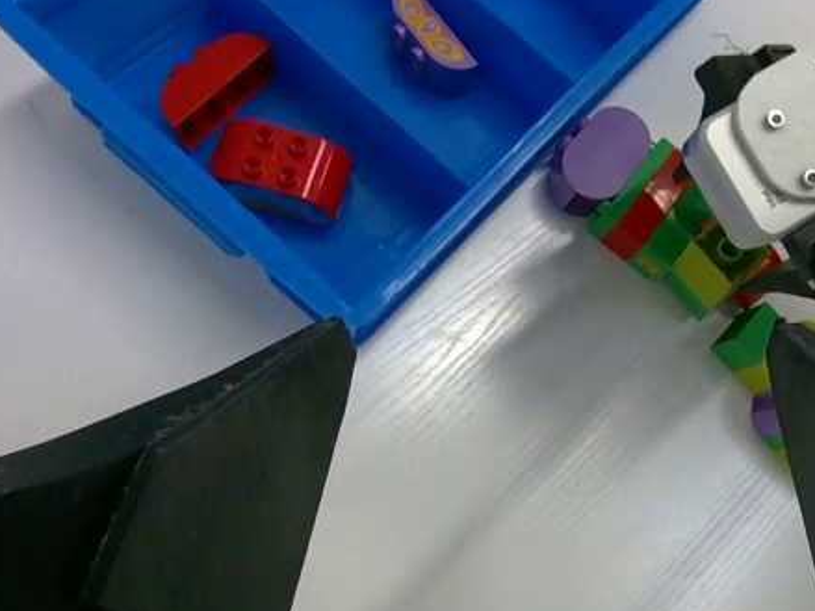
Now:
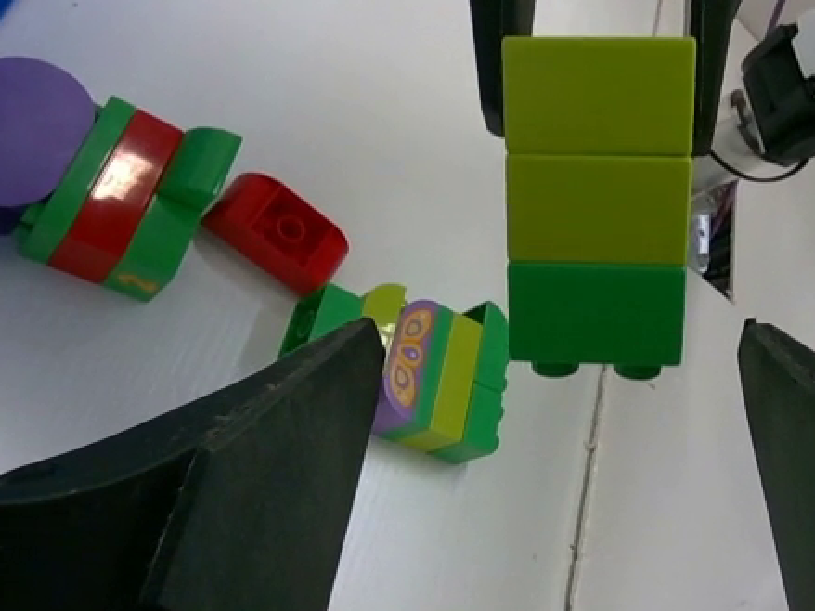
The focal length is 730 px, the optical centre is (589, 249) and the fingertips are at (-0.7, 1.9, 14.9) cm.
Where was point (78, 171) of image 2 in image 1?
[634, 183]
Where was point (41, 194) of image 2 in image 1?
[611, 193]
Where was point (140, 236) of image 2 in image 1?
[658, 234]
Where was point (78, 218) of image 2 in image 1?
[627, 214]
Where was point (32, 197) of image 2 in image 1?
[606, 195]
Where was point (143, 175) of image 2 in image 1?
[669, 193]
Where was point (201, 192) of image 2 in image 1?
[701, 213]
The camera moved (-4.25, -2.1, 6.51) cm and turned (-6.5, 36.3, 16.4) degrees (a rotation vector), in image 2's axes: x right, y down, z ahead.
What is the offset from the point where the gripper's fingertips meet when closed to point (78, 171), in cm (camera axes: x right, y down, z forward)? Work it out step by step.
Match in image 1: (634, 183)
Lens distortion: small
Corrected for the turn = (634, 183) rotated by (6.5, -36.3, -16.4) degrees = (80, 140)
Shift in y = 140 - 171 = -31 px
Pixels from centre = 140 - 249 = -109 px
Depth = (focal length * move down - pixels from centre * move ahead) / shift = (730 * (-2.1) - (-109) * 6.51) / (-31) = (-1533 - (-709.59)) / (-31) = -823.41 / (-31) = 26.6 cm
Right of the camera ≈ -18.9 cm
Down from the camera ≈ -2.9 cm
From the fingertips = (right, down, depth) - fingertips = (-18.9, -2.9, 26.6) - (-0.7, 1.9, 14.9) = (-18.2, -4.8, 11.7) cm
Between the fingers? no
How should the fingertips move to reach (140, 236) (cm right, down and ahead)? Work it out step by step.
Match in image 1: (658, 234)
Lens distortion: small
Corrected for the turn = (658, 234) rotated by (6.5, -36.3, -16.4) degrees = (134, 193)
Shift in y = 193 - 236 = -43 px
Pixels from centre = 193 - 249 = -56 px
Depth = (focal length * move down - pixels from centre * move ahead) / shift = (730 * (-2.1) - (-56) * 6.51) / (-43) = (-1533 - (-364.56)) / (-43) = -1168.44 / (-43) = 27.2 cm
Right of the camera ≈ -16.9 cm
Down from the camera ≈ -0.5 cm
From the fingertips = (right, down, depth) - fingertips = (-16.9, -0.5, 27.2) - (-0.7, 1.9, 14.9) = (-16.2, -2.4, 12.3) cm
Between the fingers? no
